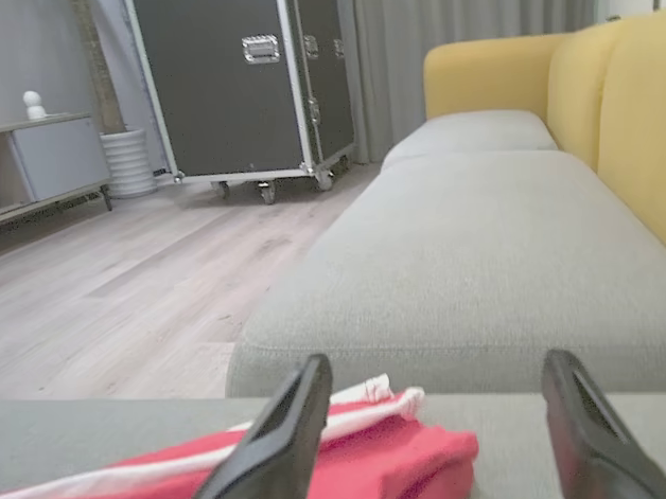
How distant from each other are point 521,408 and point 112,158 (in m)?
3.177

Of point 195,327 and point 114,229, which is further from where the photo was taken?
point 114,229

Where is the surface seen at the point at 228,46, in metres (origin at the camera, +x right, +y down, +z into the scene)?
(-0.433, -0.869, 2.528)

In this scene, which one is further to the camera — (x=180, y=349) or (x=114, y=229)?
(x=114, y=229)

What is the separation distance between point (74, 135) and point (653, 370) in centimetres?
286.4

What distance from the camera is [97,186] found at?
291.5 centimetres

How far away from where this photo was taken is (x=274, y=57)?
2.490 m

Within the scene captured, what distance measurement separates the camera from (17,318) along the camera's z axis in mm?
1715

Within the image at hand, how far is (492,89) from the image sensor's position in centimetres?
248.0

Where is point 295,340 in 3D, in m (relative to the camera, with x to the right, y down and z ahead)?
(-0.040, 0.098, 0.566)

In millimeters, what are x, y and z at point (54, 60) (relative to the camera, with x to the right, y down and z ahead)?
(-1449, -980, 3214)

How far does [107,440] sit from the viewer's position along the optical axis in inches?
14.80

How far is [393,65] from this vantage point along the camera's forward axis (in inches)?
132.66

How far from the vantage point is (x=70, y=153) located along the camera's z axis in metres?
2.774

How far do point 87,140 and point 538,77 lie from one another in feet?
7.132

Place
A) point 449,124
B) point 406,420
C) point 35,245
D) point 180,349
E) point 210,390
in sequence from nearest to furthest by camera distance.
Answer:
1. point 406,420
2. point 210,390
3. point 180,349
4. point 449,124
5. point 35,245

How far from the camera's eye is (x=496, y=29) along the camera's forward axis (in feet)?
10.322

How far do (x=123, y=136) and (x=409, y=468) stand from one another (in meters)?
3.238

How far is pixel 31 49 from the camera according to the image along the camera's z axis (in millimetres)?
3089

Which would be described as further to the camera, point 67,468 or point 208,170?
point 208,170

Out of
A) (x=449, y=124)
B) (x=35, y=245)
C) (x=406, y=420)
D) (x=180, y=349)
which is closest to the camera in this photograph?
(x=406, y=420)

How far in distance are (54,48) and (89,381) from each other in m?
2.561

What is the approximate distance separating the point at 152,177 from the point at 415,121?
1.613 metres
